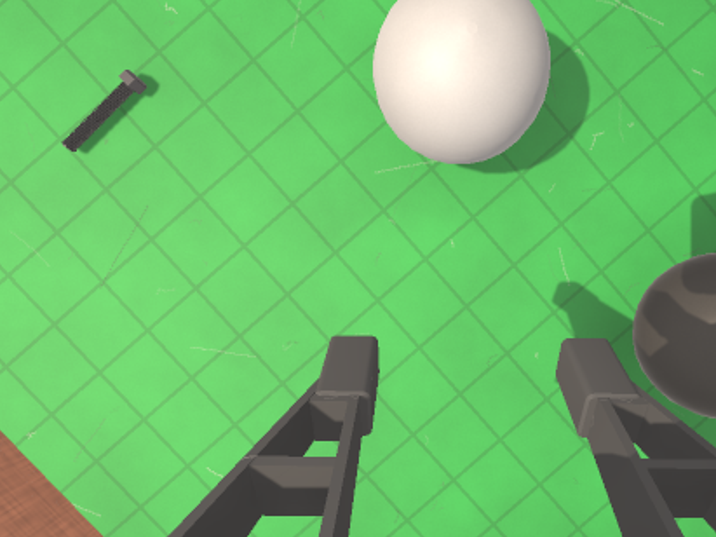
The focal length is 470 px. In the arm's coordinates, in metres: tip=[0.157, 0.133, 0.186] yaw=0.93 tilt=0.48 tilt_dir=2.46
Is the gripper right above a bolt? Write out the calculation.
Bolt: pixel (105, 110)
Spot straight below the gripper: (434, 309)
Offset right in the picture ≈ -0.144 m
Offset up in the picture ≈ 0.084 m
Picture right, in the arm's axes = (cos(yaw), sin(yaw)) = (cos(0.93), sin(0.93)) = (0.598, 0.802)
Picture up, in the arm's axes = (-sin(yaw), cos(yaw)) = (-0.802, 0.598)
Move = offset right · picture right + offset up · picture up = -0.144 · (0.598, 0.802) + 0.084 · (-0.802, 0.598) = (-0.153, -0.065) m
Target = tip + move = (0.157, 0.133) + (-0.153, -0.065) = (0.004, 0.068) m
Length of the move = √((-0.153)² + (-0.065)²) = 0.166 m
Lined up (within 0.02 m)? 0.166 ≥ 0.02, so no
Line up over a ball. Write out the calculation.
Ball: pixel (462, 65)
Spot straight below the gripper: (434, 309)
Offset right in the picture ≈ 0.004 m
Offset up in the picture ≈ 0.082 m
Picture right, in the arm's axes = (cos(yaw), sin(yaw)) = (cos(0.93), sin(0.93)) = (0.598, 0.802)
Picture up, in the arm's axes = (-sin(yaw), cos(yaw)) = (-0.802, 0.598)
Move = offset right · picture right + offset up · picture up = 0.004 · (0.598, 0.802) + 0.082 · (-0.802, 0.598) = (-0.063, 0.052) m
Target = tip + move = (0.157, 0.133) + (-0.063, 0.052) = (0.094, 0.185) m
Length of the move = √((-0.063)² + 0.052²) = 0.082 m
Already lined up (within 0.02 m)? 0.082 ≥ 0.02, so no
